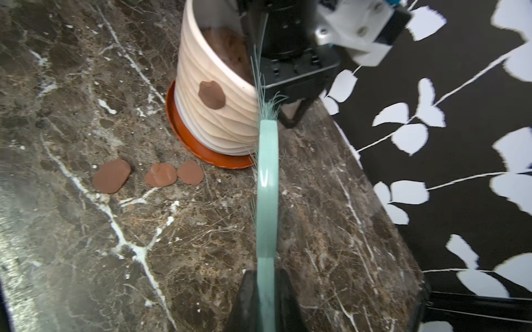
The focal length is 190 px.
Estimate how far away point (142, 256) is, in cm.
24.6
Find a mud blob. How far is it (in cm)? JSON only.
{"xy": [111, 175], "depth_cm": 26.0}
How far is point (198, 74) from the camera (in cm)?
21.1
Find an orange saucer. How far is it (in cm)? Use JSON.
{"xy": [222, 160], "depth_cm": 33.1}
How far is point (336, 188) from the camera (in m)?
0.494
